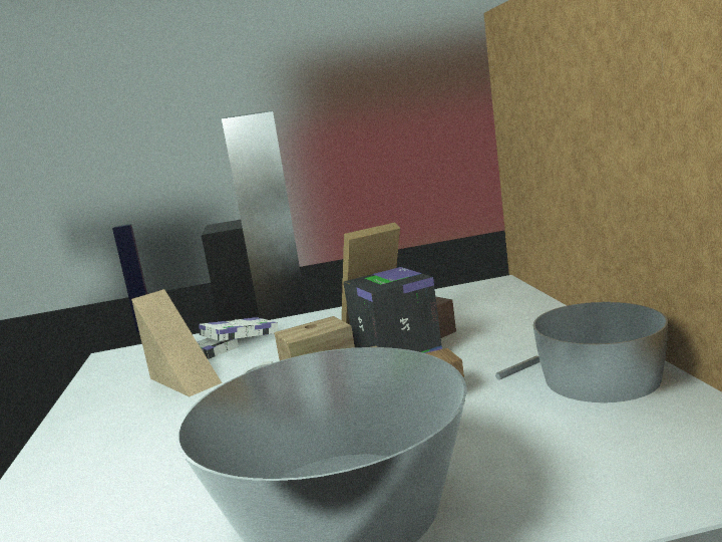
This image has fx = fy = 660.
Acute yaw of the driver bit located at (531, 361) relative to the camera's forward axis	60°
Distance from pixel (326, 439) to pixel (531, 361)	292 millimeters
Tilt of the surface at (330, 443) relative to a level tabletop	71°
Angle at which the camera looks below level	13°
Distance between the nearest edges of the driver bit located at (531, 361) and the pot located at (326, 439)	187 millimeters
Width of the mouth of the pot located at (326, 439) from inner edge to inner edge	237 millimeters
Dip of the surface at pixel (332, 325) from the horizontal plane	1°
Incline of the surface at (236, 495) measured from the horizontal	72°
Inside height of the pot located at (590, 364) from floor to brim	67 millimeters
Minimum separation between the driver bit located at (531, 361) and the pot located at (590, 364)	22 millimeters
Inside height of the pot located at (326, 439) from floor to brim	99 millimeters
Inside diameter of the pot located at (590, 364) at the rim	137 millimeters
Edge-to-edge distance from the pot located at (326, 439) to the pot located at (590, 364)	161 millimeters
